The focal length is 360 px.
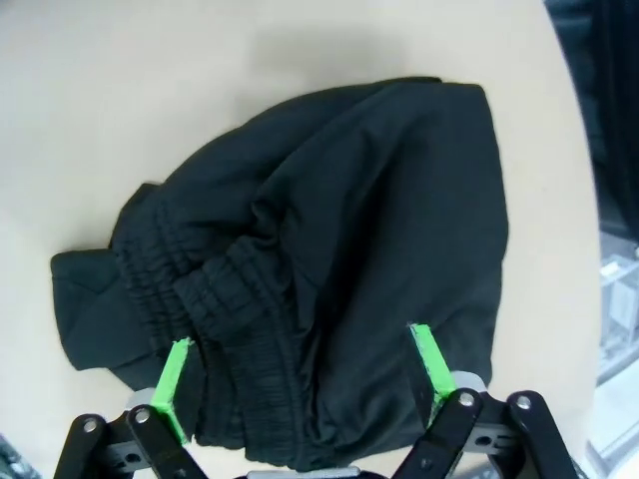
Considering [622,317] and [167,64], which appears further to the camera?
[622,317]

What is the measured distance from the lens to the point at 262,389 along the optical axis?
0.171m

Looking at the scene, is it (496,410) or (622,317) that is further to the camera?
(622,317)

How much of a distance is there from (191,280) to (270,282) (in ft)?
0.113

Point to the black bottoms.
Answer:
(329,250)

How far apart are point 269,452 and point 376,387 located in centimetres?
7.4

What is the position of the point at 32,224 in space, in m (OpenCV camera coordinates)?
(-0.185, -0.015, 0.182)

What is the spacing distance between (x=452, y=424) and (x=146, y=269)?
5.54 inches

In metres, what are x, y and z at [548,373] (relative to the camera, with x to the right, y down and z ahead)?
(0.189, 0.104, 0.249)

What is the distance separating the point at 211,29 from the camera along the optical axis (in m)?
0.159

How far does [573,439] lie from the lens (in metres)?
0.291

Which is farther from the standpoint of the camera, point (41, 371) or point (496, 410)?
point (41, 371)

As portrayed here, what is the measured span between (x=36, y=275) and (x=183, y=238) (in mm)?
140

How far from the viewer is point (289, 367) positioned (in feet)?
0.551

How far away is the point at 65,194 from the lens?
0.585ft

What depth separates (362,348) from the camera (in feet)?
0.552

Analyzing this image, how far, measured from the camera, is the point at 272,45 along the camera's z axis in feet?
0.539

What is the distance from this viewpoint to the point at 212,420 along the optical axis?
0.591ft
